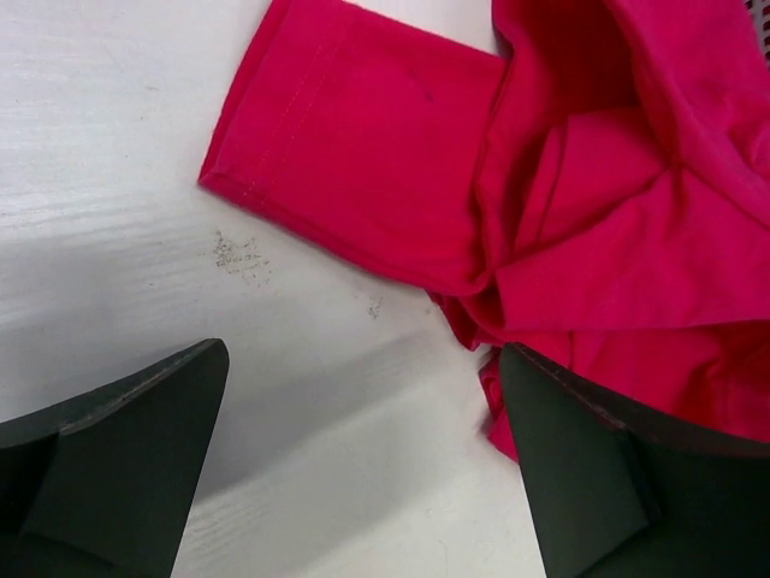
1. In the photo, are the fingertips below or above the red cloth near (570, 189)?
below
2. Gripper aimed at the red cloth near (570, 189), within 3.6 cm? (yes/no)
no
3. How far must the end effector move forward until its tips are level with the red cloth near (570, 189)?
7.8 cm
